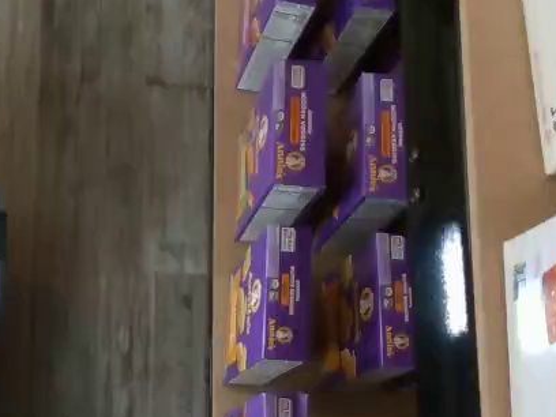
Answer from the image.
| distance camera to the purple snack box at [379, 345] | 0.830 metres |
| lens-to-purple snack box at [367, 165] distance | 0.866 metres |
